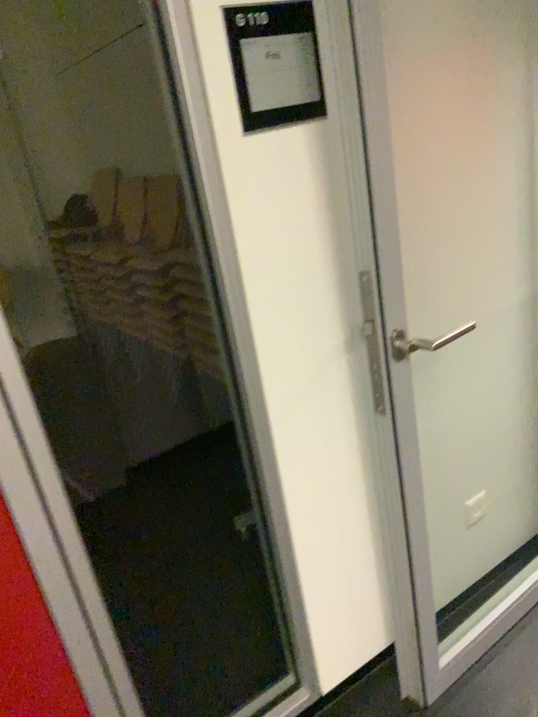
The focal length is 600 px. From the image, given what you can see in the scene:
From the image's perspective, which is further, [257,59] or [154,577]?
[154,577]

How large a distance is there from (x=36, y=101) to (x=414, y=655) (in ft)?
7.67

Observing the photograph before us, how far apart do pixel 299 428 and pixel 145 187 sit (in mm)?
1721

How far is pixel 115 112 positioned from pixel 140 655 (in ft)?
6.94

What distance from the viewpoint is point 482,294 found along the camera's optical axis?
164 cm

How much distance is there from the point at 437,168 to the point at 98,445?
2.34 metres

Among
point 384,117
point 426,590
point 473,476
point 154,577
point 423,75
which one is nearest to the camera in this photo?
point 384,117

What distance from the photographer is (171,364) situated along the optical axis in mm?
3041

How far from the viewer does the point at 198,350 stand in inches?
125

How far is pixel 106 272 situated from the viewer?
2680 millimetres

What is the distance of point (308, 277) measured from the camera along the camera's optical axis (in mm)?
1294

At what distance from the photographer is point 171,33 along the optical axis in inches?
40.2

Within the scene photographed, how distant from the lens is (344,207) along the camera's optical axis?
120 cm

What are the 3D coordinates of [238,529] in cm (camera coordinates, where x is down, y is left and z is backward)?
(73, 12, -244)

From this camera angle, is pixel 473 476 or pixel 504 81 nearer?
pixel 504 81

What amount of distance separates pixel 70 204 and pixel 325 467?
5.59 feet

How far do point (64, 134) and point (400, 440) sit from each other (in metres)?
1.90

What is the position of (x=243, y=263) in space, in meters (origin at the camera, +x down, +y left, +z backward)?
(-0.18, 0.05, -1.20)

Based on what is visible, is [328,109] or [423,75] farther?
[423,75]

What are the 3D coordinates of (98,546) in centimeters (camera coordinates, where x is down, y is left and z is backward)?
(80, 70, -245)

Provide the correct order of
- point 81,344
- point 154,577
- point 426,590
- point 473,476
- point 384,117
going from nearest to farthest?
point 384,117 < point 426,590 < point 473,476 < point 154,577 < point 81,344

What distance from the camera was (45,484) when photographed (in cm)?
106

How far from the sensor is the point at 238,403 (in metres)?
1.28
